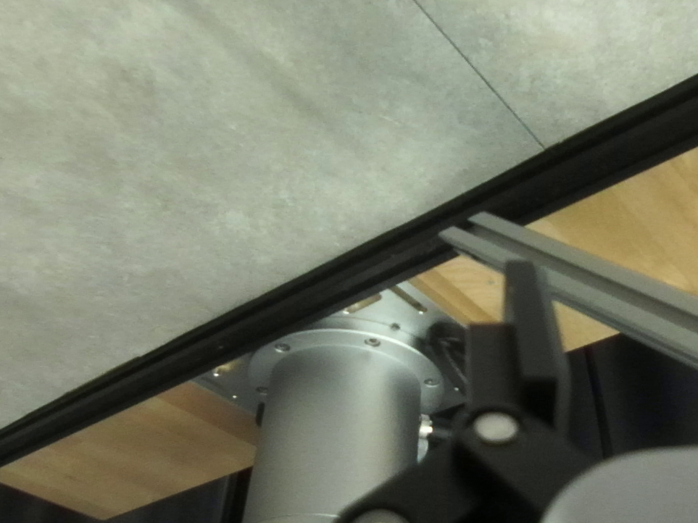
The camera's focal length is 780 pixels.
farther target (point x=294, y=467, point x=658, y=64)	Point x=294, y=467.
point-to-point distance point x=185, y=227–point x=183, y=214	11 millimeters.
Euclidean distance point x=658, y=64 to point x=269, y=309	247 millimeters.
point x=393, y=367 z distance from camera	472 millimeters.
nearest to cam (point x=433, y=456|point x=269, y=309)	Point x=433, y=456.
